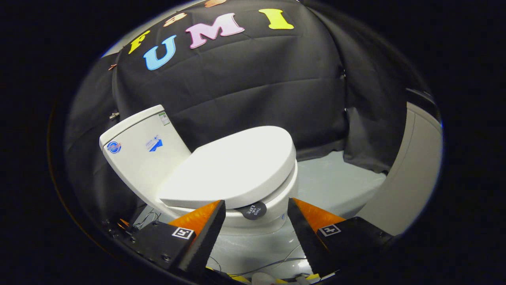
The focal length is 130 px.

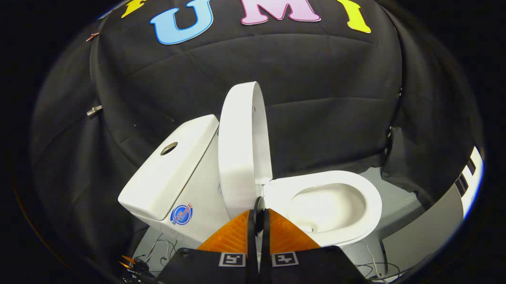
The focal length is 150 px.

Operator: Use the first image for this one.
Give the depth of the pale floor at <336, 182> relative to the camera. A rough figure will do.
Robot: 680 mm
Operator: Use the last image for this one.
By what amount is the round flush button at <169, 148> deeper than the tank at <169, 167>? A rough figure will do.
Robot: 94 mm
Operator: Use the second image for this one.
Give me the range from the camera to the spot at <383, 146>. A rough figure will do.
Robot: 912 mm
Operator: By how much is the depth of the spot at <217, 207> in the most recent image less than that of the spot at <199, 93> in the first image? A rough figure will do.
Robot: 388 mm
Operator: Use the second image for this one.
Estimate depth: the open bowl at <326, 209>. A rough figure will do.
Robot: 544 mm
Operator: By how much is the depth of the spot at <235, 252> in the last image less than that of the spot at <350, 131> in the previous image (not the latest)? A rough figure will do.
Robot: 679 mm
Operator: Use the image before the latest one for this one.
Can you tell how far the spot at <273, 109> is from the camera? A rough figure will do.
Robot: 804 mm
